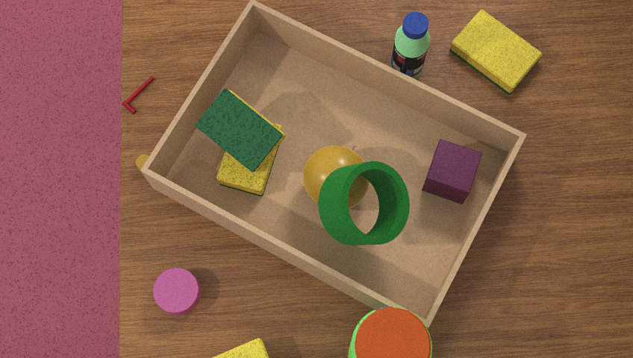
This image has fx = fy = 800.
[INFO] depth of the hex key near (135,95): 1050 millimetres
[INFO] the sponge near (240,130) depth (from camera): 951 millimetres
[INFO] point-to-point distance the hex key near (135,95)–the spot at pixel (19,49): 1185 millimetres
